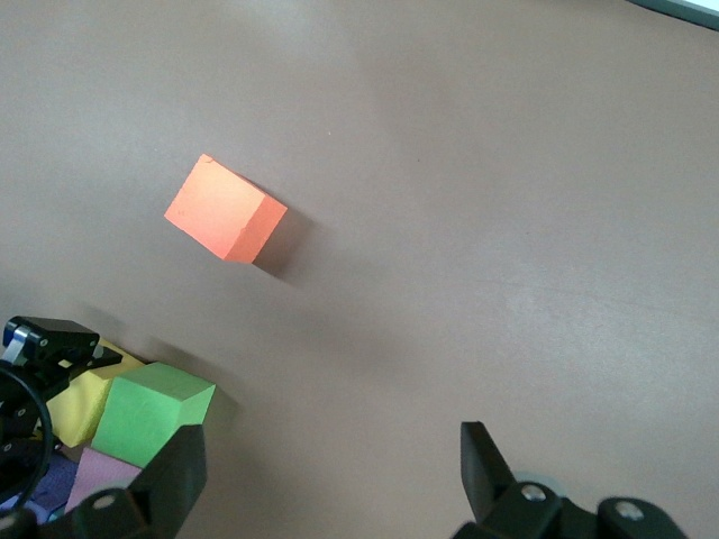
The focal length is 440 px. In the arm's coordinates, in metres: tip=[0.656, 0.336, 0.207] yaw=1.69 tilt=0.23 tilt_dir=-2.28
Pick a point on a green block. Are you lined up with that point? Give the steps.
Green block: at (153, 399)
Going straight down, the gripper lands at: (384, 353)
Error right in the picture ≈ -0.173 m
Error up in the picture ≈ -0.028 m
Picture right, in the arm's axes = (cos(yaw), sin(yaw)) = (cos(1.69), sin(1.69)) = (-0.119, 0.993)
Picture up, in the arm's axes = (-sin(yaw), cos(yaw)) = (-0.993, -0.119)
Move = error right * picture right + error up * picture up = -0.173 * (-0.119, 0.993) + (-0.028) * (-0.993, -0.119) = (0.048, -0.168) m
New position = tip + move = (0.656, 0.336) + (0.048, -0.168) = (0.704, 0.168) m
Length of the move = sqrt(0.048^2 + (-0.168)^2) = 0.175 m
Lined up (within 0.02 m)? 0.175 >= 0.02, so no
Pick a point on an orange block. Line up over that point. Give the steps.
Orange block: at (230, 216)
Going straight down, the gripper lands at: (384, 353)
Error right in the picture ≈ -0.109 m
Error up in the picture ≈ 0.111 m
Picture right, in the arm's axes = (cos(yaw), sin(yaw)) = (cos(1.69), sin(1.69)) = (-0.119, 0.993)
Picture up, in the arm's axes = (-sin(yaw), cos(yaw)) = (-0.993, -0.119)
Move = error right * picture right + error up * picture up = -0.109 * (-0.119, 0.993) + 0.111 * (-0.993, -0.119) = (-0.097, -0.121) m
New position = tip + move = (0.656, 0.336) + (-0.097, -0.121) = (0.559, 0.215) m
Length of the move = sqrt((-0.097)^2 + (-0.121)^2) = 0.155 m
Already lined up (within 0.02 m)? 0.155 >= 0.02, so no
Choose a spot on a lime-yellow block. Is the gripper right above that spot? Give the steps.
Lime-yellow block: at (79, 407)
Going straight down, the gripper lands at: (384, 353)
Error right in the picture ≈ -0.238 m
Error up in the picture ≈ -0.037 m
Picture right, in the arm's axes = (cos(yaw), sin(yaw)) = (cos(1.69), sin(1.69)) = (-0.119, 0.993)
Picture up, in the arm's axes = (-sin(yaw), cos(yaw)) = (-0.993, -0.119)
Move = error right * picture right + error up * picture up = -0.238 * (-0.119, 0.993) + (-0.037) * (-0.993, -0.119) = (0.065, -0.232) m
New position = tip + move = (0.656, 0.336) + (0.065, -0.232) = (0.721, 0.104) m
Length of the move = sqrt(0.065^2 + (-0.232)^2) = 0.241 m
Lined up (within 0.02 m)? 0.241 >= 0.02, so no
